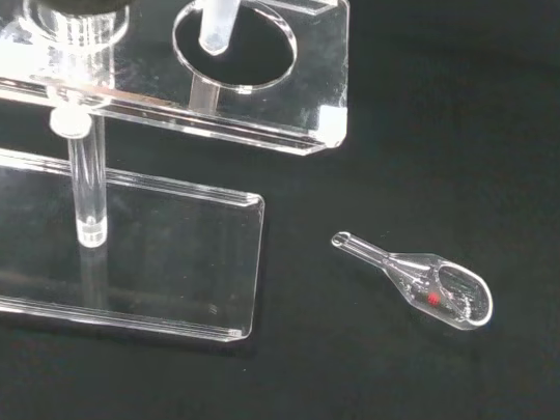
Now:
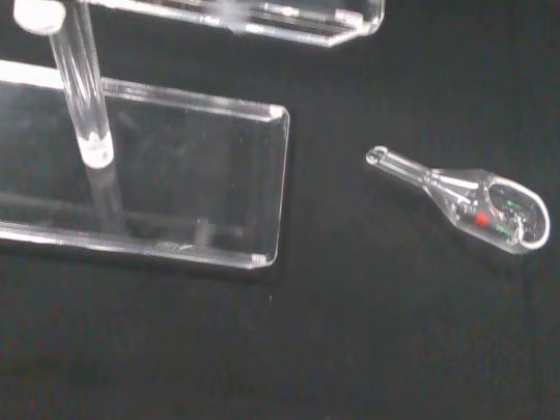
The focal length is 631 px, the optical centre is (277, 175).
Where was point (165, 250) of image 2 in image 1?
[149, 324]
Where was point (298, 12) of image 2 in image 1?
[278, 131]
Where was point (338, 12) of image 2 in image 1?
[310, 132]
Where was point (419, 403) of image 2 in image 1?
out of view
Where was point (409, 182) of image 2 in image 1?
[369, 263]
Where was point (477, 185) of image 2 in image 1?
[428, 267]
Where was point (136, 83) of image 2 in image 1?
[129, 171]
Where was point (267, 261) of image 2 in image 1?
[242, 335]
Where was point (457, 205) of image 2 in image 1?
[412, 285]
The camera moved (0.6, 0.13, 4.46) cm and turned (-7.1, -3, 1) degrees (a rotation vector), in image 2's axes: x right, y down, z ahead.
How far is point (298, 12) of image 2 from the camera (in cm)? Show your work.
Same point in image 1: (278, 131)
Lens distortion: small
Without the rotation = (278, 131) rotated by (7.1, 3, -1) degrees = (310, 51)
Disparity in y = 51 - 12 = 39 px
Pixels from centre = 51 - 175 = -124 px
Depth = (focal length * move down - pixels from centre * move ahead) / disparity = (631 * 0.13 - (-124) * 4.46) / 39 = (82.03 - (-553.04)) / 39 = 635.07 / 39 = 16.3 cm
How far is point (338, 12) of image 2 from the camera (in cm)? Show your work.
Same point in image 1: (310, 132)
Lens distortion: small
Without the rotation = (310, 132) rotated by (7.1, 3, -1) degrees = (343, 51)
Disparity in y = 51 - 12 = 39 px
Pixels from centre = 51 - 175 = -124 px
Depth = (focal length * move down - pixels from centre * move ahead) / disparity = (631 * 0.13 - (-124) * 4.46) / 39 = (82.03 - (-553.04)) / 39 = 635.07 / 39 = 16.3 cm
